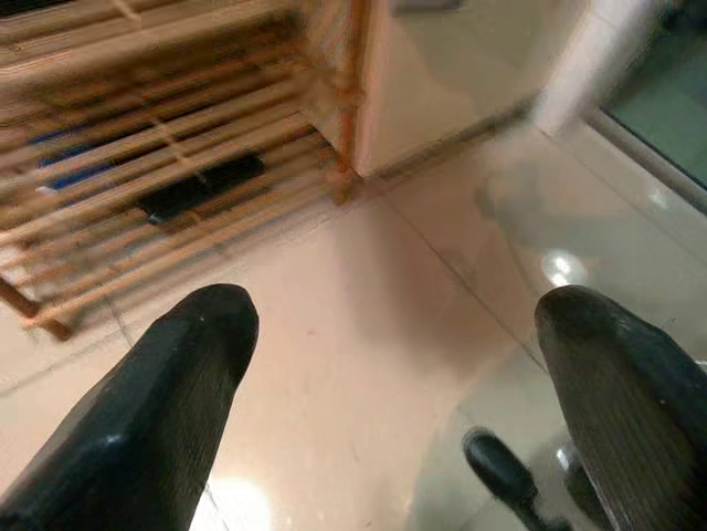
From the lens, the spot at <72, 344> is about 72.7 centimeters away.
Comparing the spot at <578, 294> with the spot at <33, 266>, the nearer to the camera is the spot at <578, 294>.
Along the optical axis, the spot at <336, 113> is offset behind the spot at <641, 475> by 70.8 centimeters.
